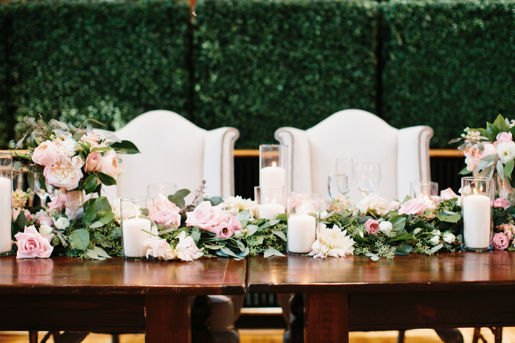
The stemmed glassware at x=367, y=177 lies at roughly 1.9 metres from the camera.
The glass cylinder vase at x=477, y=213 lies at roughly 1.5 metres from the camera.
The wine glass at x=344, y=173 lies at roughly 1.9 metres from the camera.
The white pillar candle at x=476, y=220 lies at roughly 1.5 metres from the camera.
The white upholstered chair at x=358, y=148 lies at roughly 2.7 metres from the camera.
